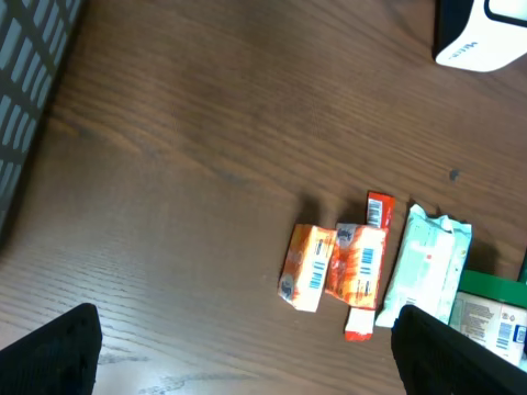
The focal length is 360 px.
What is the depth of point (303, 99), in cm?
37.2
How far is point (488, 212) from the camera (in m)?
0.42
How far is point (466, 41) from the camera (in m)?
0.36
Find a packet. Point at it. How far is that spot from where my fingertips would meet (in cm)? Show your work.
Where the fingertips would meet: at (240, 324), depth ≈ 9.5 cm
Packet: at (311, 247), depth ≈ 31.3 cm
Ahead = object depth − fingertip depth = 31.3 − 9.5 = 21.8 cm
Right of the fingertips ≈ 6.0 cm
Down from the fingertips ≈ 0.9 cm
Distance = √(ahead² + right² + down²) = √(21.8² + 6.0² + 0.9²) = 22.6 cm
